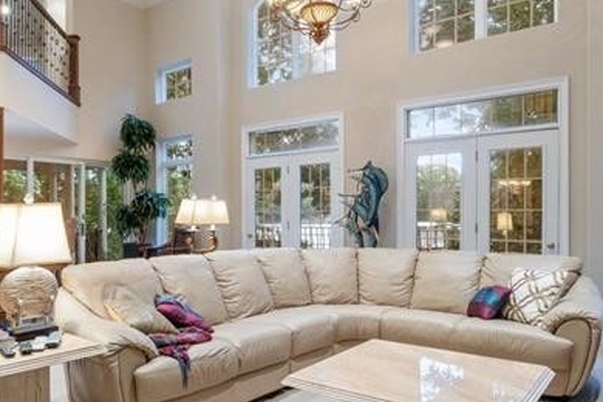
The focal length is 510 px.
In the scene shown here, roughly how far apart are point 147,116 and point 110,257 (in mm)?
2568

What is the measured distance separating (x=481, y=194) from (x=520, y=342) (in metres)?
2.81

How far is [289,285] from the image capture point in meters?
4.49

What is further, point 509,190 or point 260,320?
point 509,190

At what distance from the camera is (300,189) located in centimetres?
743

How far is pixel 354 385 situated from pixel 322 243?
4838 millimetres

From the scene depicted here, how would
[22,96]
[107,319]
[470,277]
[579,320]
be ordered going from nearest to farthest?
[107,319] < [579,320] < [470,277] < [22,96]

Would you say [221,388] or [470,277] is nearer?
[221,388]

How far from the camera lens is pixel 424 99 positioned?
6452mm

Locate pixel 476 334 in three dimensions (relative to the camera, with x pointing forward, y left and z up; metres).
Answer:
(3.69, -1.18, -0.93)

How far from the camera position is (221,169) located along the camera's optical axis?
789 cm

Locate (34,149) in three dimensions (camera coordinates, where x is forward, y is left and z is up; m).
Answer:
(7.55, 4.14, 0.81)

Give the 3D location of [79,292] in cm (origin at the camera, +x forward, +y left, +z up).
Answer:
(298, 137, -56)

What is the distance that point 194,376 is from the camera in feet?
9.00

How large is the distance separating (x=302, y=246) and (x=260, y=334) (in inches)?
162

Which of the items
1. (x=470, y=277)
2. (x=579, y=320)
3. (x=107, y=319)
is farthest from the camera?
(x=470, y=277)

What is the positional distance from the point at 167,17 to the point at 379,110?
14.2ft

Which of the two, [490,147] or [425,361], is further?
[490,147]

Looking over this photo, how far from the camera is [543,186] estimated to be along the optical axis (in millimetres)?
5800

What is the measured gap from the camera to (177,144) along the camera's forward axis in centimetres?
873

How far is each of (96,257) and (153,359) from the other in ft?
20.2

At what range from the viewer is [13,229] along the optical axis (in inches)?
88.9

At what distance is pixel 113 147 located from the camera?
330 inches
